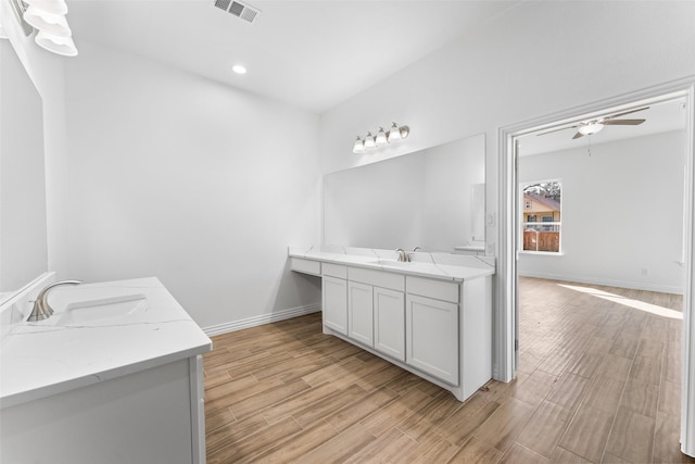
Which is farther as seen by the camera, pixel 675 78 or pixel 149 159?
pixel 149 159

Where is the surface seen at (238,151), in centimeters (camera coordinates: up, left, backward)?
(95, 129, -326)

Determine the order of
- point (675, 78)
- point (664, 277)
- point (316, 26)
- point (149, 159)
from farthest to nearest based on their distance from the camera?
1. point (664, 277)
2. point (149, 159)
3. point (316, 26)
4. point (675, 78)

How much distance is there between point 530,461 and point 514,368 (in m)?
0.90

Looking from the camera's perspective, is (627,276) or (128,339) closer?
(128,339)

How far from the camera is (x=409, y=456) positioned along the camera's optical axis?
1.46 meters

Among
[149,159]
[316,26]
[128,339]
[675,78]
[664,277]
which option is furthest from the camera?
[664,277]

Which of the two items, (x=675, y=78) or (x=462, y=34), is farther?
(x=462, y=34)

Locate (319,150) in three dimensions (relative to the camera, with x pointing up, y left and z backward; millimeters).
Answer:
(1191, 405, -4031)

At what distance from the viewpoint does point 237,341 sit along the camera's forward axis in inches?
116

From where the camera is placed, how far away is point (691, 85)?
1.44 m

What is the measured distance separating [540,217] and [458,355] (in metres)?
5.91

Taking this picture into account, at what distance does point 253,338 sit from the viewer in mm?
3027

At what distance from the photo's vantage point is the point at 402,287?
7.37ft

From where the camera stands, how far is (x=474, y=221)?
2.35 metres

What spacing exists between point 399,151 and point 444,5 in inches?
48.5

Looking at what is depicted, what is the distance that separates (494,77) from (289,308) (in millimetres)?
3336

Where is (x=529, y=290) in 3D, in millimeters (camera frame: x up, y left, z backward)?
(-1090, -3382, -5125)

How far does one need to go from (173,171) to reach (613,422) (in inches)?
159

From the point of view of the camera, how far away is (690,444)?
1.42 metres

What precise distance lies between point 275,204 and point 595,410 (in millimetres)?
3471

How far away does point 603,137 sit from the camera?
500cm

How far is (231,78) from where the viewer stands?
3055mm
